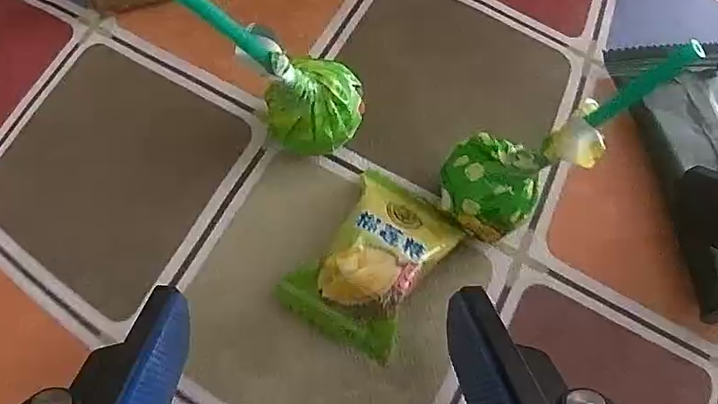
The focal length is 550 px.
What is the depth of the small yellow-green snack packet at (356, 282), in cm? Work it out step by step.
Actual size ≈ 4.0 cm
Opposite edges: (326, 332), (412, 192)
Size in pixels = √((412 - 326)² + (332 - 192)²) = 164 px
Distance from the camera = focal length × actual size / size in pixels = 550 × 4.0 / 164 = 13.4 cm
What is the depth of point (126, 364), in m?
0.086
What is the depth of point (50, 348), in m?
0.126
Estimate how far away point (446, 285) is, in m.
0.133
